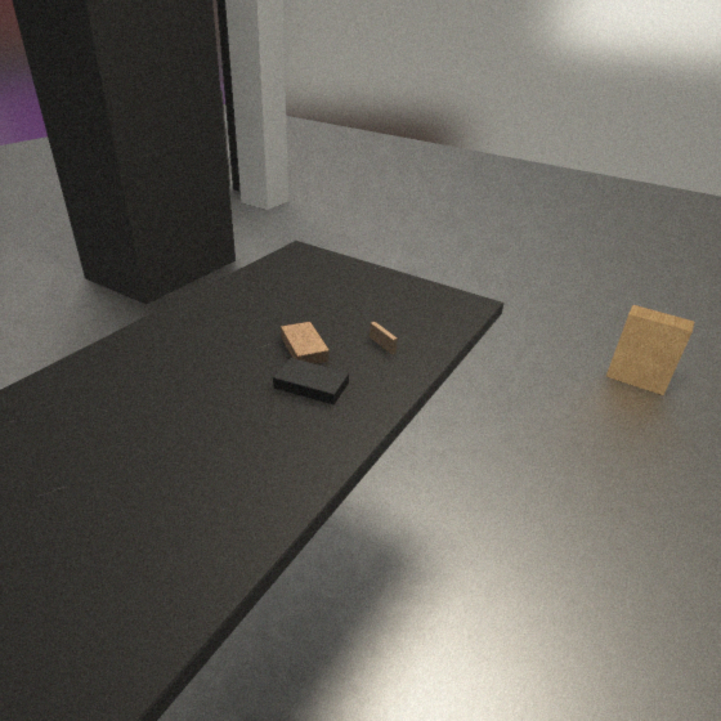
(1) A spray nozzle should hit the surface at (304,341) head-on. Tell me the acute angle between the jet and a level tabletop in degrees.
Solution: 90
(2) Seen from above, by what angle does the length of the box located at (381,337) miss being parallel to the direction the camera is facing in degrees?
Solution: 37
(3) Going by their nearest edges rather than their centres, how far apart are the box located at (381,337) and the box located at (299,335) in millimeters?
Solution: 95
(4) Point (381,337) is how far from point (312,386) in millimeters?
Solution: 187
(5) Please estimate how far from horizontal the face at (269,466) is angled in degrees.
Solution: 0
